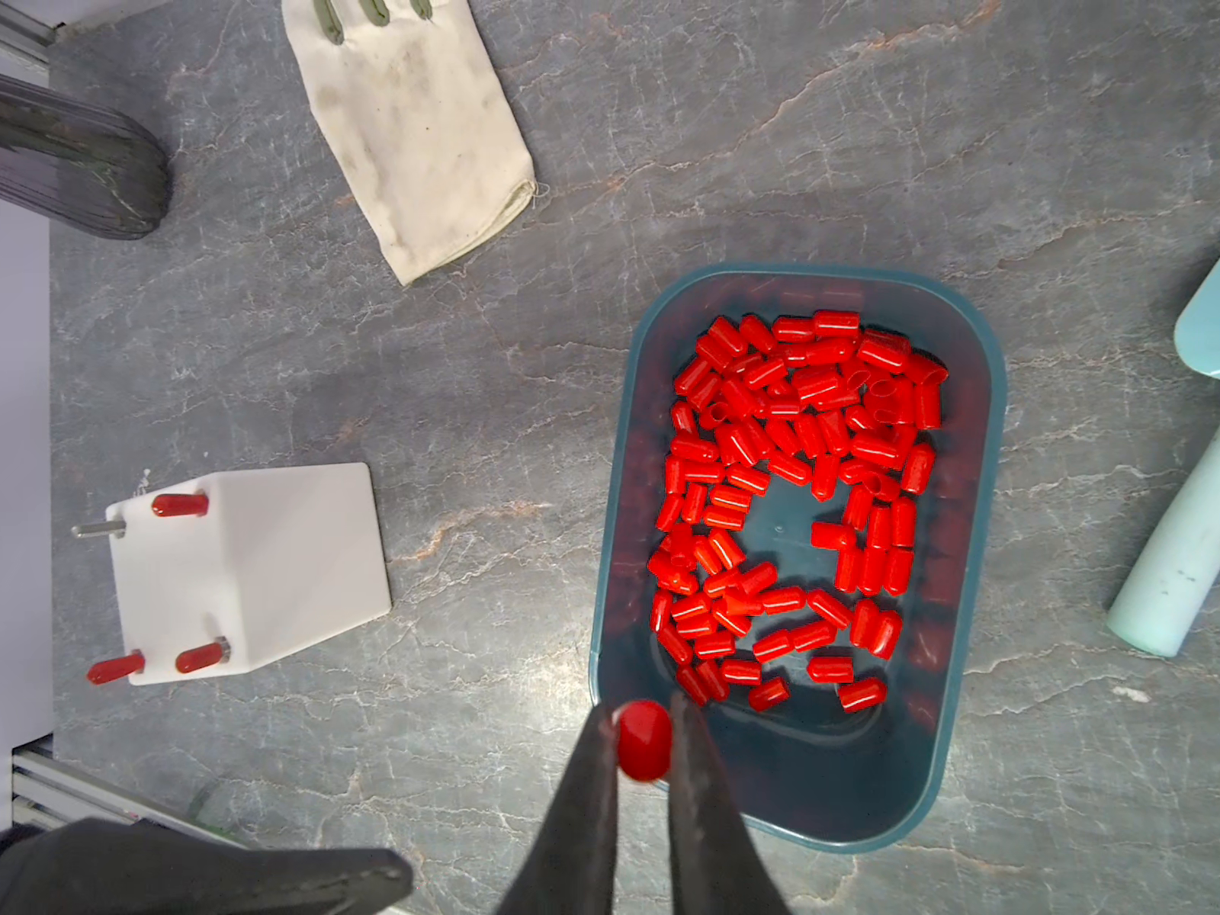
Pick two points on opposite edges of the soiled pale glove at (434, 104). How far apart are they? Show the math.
Physical span ≈ 12.9 cm
Edge pixels: (330, 148), (498, 79)
Span in pixels = √((498 - 330)² + (148 - 79)²) = 182 px
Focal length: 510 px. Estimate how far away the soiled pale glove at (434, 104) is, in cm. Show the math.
Distance = focal length · physical span / span in pixels = 510 · 12.9 / 182 = 36.1 cm
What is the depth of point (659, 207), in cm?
32.0
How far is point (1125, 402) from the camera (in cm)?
24.5
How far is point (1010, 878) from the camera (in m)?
0.265
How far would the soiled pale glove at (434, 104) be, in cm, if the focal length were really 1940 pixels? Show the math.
Distance = focal length · physical span / span in pixels = 1940 · 12.9 / 182 = 137.5 cm
